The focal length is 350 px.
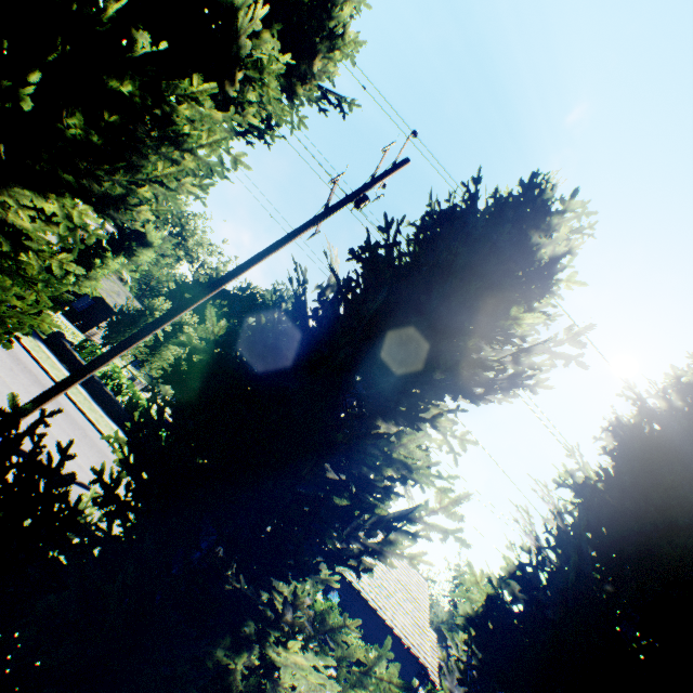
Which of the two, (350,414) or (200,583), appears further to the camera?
(350,414)

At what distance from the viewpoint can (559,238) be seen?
5.04 meters

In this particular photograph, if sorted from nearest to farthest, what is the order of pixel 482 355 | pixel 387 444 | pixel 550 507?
pixel 387 444 < pixel 482 355 < pixel 550 507

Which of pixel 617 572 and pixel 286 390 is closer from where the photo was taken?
pixel 286 390

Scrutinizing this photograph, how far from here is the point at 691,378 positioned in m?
6.57

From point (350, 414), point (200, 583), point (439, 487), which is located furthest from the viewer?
point (350, 414)

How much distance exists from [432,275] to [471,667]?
5852 mm

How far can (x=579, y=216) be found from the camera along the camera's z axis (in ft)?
15.9

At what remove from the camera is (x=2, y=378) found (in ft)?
36.7

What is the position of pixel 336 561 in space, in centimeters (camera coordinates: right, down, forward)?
(-11, 236, 380)

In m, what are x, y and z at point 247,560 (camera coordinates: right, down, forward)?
(-1.05, 2.26, 3.66)

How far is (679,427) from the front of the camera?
244 inches

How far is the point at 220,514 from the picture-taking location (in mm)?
3705

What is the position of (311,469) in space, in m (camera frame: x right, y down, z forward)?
(-0.34, 1.20, 3.39)

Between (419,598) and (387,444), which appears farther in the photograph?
(419,598)

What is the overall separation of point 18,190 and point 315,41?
4808 mm

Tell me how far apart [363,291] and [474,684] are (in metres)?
6.43

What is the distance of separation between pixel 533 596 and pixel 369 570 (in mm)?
3883

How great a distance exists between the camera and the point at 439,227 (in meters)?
5.48

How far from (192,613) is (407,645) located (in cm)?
2651

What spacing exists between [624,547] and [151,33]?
1094 cm

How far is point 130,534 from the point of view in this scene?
423 cm

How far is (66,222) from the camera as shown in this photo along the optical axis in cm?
443
